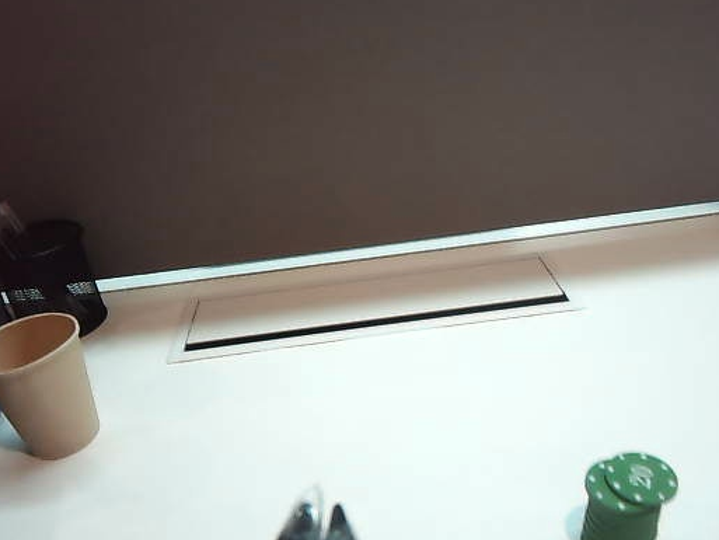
measured distance the surface at <93, 126> to the paper cup at <37, 383> (centimetres) = 27.4
measured distance the surface at <55, 529> to the surface at <265, 216> (centimetres) = 35.4
measured distance the surface at <80, 470> to the surface at <192, 122> (centimetres) = 32.9
